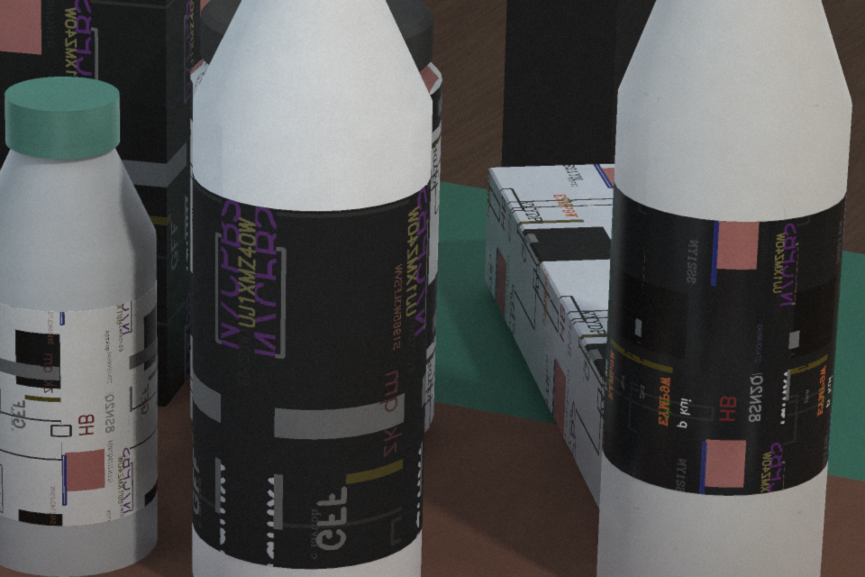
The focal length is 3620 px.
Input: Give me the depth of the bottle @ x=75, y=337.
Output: The z-distance from the camera to the bottle @ x=75, y=337 is 94.7cm.
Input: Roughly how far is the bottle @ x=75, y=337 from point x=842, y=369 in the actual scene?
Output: A string stretched from the bottle @ x=75, y=337 to point x=842, y=369 would measure 28.8cm.
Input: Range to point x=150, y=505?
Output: In camera coordinates, point x=150, y=505 has a depth of 98.3cm.
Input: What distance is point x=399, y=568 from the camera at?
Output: From the viewpoint of this photo, point x=399, y=568 is 95.8cm away.
